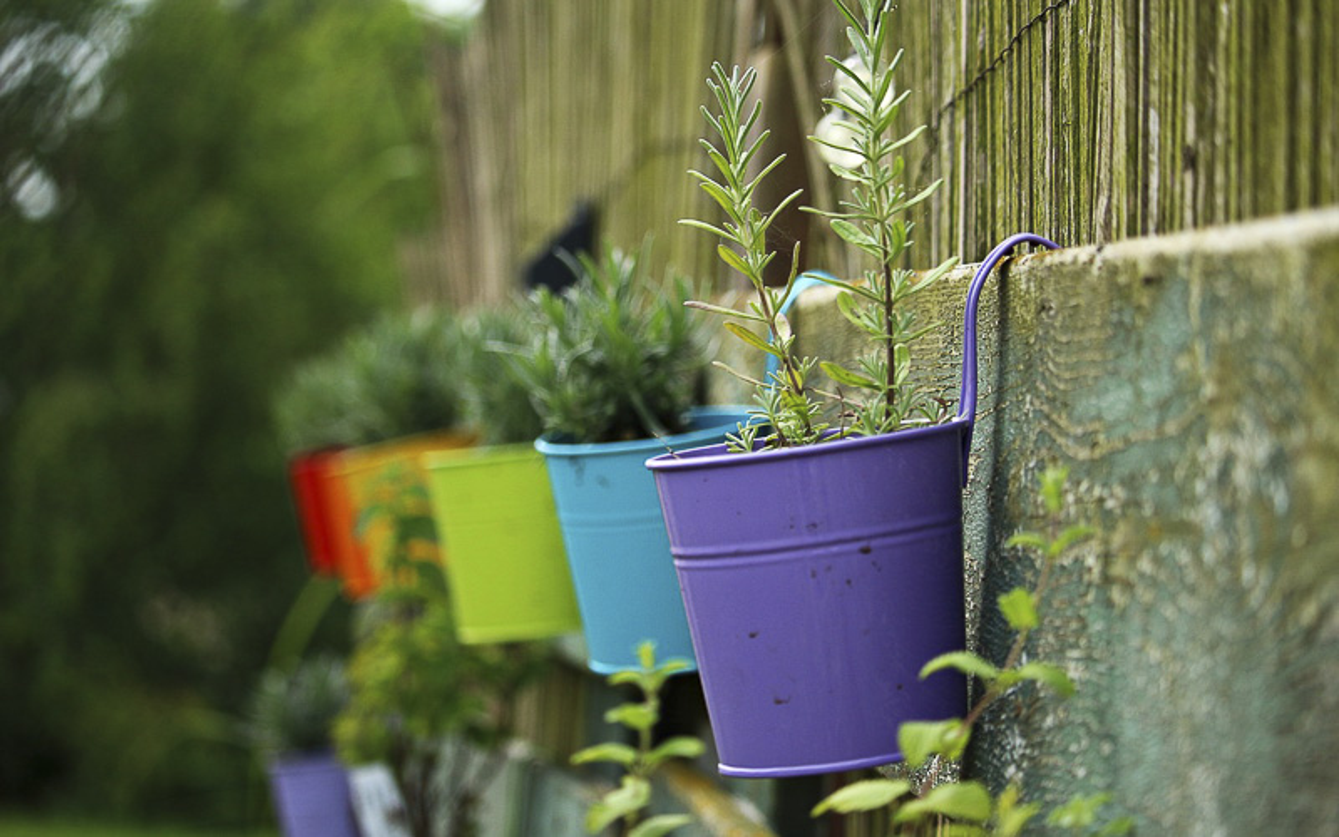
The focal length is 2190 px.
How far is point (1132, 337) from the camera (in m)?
0.89
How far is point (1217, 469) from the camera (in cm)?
84.3
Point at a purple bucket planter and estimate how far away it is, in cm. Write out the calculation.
Location: (827, 588)
Edge pixels: (757, 774), (1018, 236)
Apparent size = sqrt((1018 - 757)**2 + (774 - 236)**2) = 598 px
True size ~ 26.6 cm
Depth = focal length * true size / apparent size = 2190 * 26.6 / 598 = 97.4 cm
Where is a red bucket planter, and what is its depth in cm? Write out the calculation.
Location: (317, 508)
Edge pixels: (310, 452), (325, 575)
Apparent size = sqrt((325 - 310)**2 + (575 - 452)**2) = 124 px
True size ~ 12.0 cm
Depth = focal length * true size / apparent size = 2190 * 12.0 / 124 = 211.9 cm
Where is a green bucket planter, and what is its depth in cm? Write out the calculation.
Location: (501, 544)
Edge pixels: (474, 447), (529, 638)
Apparent size = sqrt((529 - 474)**2 + (638 - 447)**2) = 199 px
True size ~ 13.3 cm
Depth = focal length * true size / apparent size = 2190 * 13.3 / 199 = 146.4 cm
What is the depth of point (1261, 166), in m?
0.86
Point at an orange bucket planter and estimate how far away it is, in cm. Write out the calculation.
Location: (384, 501)
Edge pixels: (348, 595), (412, 436)
Apparent size = sqrt((412 - 348)**2 + (595 - 436)**2) = 171 px
True size ~ 14.5 cm
Depth = focal length * true size / apparent size = 2190 * 14.5 / 171 = 185.7 cm
